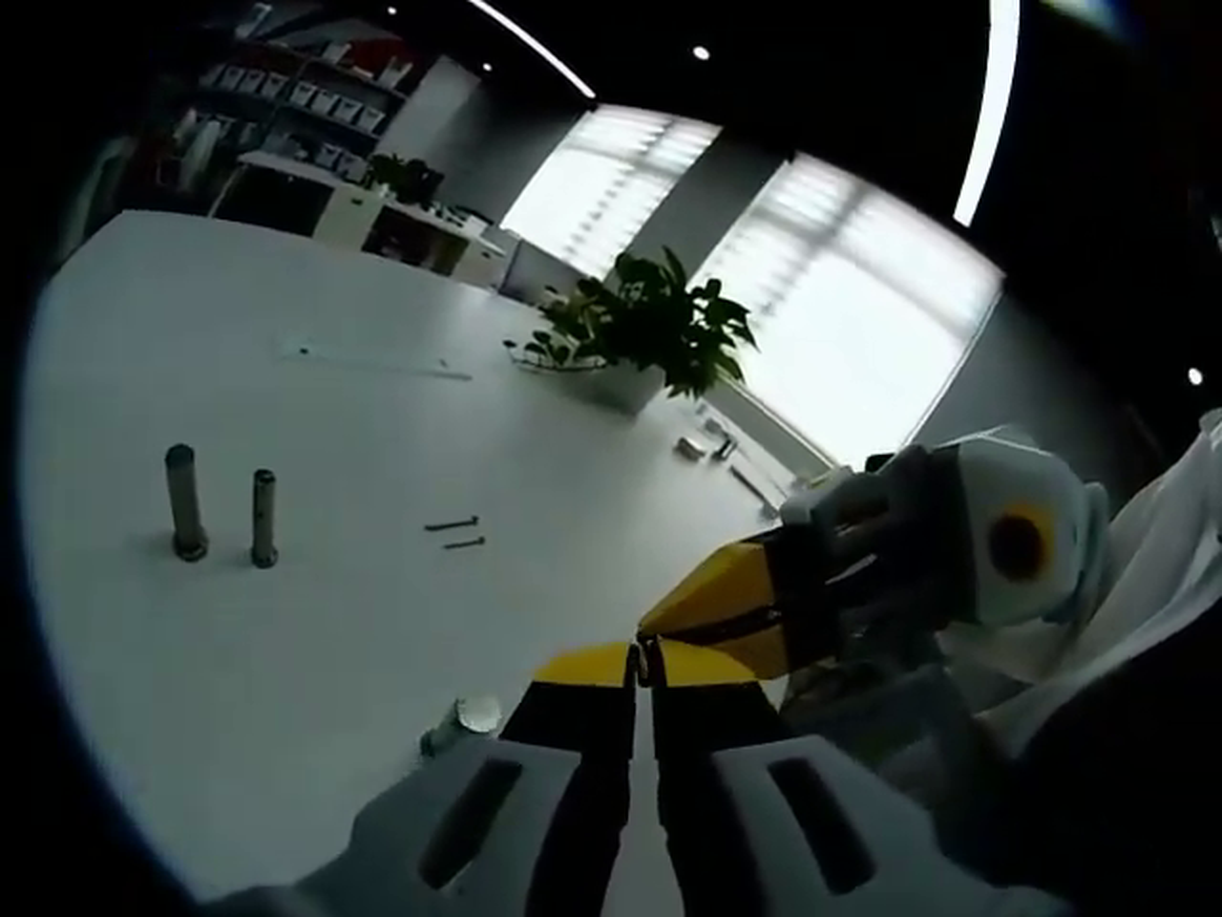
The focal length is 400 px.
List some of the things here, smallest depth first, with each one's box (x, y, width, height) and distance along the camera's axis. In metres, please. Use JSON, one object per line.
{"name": "silver metal cylinder", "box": [420, 695, 82, 63], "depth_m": 0.129}
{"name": "green potted plant", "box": [506, 248, 248, 167], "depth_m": 0.818}
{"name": "white cabinet", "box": [313, 187, 69, 63], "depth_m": 1.754}
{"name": "green potted plant", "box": [365, 153, 44, 44], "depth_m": 2.014}
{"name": "white cabinet", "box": [451, 243, 57, 45], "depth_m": 2.824}

